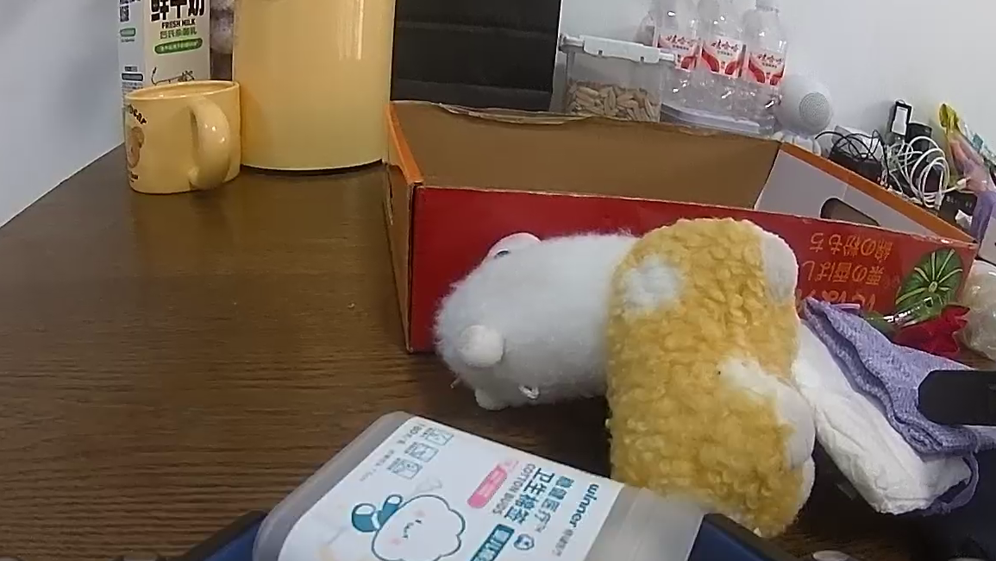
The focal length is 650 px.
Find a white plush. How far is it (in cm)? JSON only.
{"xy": [524, 324], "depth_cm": 19.9}
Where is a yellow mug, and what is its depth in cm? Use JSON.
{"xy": [179, 129], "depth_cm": 41.3}
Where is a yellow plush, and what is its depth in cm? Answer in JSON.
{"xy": [706, 412], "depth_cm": 14.6}
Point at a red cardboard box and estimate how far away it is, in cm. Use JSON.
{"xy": [912, 253], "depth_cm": 28.7}
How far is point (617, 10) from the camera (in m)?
0.694
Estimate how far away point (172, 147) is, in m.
0.420
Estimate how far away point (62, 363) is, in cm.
23.7
